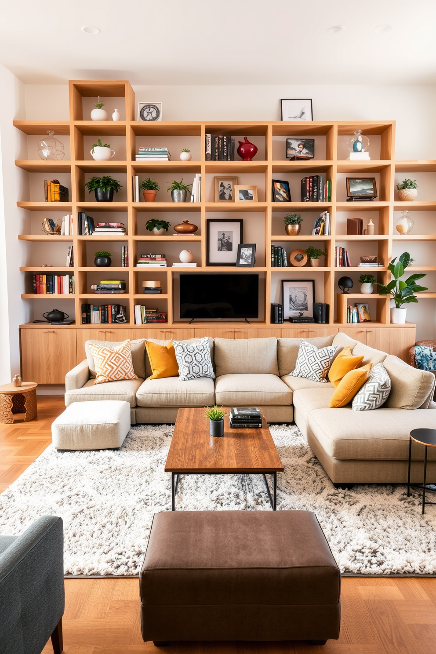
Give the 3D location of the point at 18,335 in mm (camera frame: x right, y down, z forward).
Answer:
(-2197, 94, 4863)

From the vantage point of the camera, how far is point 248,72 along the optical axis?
183 inches

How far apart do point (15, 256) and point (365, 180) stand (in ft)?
13.2

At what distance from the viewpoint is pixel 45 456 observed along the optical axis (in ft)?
10.8

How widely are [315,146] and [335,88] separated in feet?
2.16

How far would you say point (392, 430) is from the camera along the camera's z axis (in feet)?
8.92

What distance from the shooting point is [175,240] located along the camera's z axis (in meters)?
5.05

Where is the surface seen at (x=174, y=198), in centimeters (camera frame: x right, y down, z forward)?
(-48, -144, 495)

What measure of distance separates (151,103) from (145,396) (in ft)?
10.6

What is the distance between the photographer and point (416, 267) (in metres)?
4.92

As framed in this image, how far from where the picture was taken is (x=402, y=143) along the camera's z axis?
5.13m

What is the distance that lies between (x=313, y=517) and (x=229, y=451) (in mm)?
807

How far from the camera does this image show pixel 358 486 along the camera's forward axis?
2795mm

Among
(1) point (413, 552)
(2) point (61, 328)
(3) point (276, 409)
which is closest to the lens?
(1) point (413, 552)

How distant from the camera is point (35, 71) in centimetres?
465

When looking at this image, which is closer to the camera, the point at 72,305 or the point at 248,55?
the point at 248,55

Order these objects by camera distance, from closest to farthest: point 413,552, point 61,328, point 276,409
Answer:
point 413,552 → point 276,409 → point 61,328

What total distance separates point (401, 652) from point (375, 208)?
4.52 meters

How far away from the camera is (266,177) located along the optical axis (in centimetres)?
494

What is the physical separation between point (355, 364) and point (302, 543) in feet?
6.88

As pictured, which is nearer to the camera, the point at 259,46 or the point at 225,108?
the point at 259,46

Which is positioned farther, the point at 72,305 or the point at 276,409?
the point at 72,305

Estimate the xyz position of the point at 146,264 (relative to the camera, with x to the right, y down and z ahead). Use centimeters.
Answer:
(-82, -71, 502)
